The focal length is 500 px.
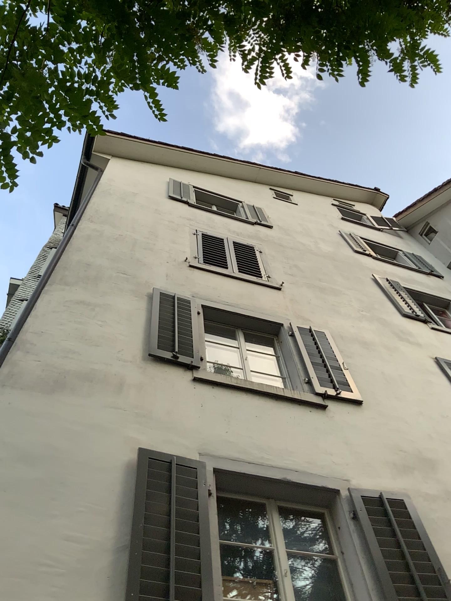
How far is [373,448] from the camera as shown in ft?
15.5

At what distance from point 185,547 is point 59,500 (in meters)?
0.87

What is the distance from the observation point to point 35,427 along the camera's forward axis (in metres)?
3.69

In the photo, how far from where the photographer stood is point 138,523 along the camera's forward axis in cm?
325

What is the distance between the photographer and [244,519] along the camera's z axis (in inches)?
161

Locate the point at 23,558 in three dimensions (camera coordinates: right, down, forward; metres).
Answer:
(-1.16, 1.49, 2.88)

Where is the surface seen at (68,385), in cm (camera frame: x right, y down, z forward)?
(-131, 71, 416)

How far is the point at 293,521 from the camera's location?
4184 mm

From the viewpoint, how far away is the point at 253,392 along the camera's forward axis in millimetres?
4910

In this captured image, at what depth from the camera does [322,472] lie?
4.22 meters

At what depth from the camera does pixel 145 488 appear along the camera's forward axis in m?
3.47

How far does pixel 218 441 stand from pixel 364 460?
1379mm

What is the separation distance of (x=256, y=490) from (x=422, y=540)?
135 centimetres

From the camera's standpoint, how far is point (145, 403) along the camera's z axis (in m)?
4.27

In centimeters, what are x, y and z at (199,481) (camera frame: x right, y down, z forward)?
(-19, 132, 365)
